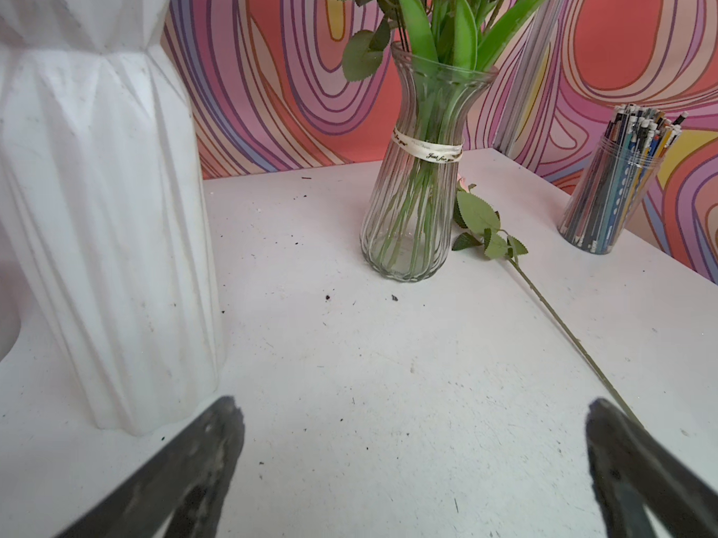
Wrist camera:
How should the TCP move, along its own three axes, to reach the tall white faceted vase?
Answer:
I'd say 122 mm left, 66 mm up and 69 mm forward.
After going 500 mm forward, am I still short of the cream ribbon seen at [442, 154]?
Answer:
no
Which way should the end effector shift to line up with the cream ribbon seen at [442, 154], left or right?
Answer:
My answer: right.
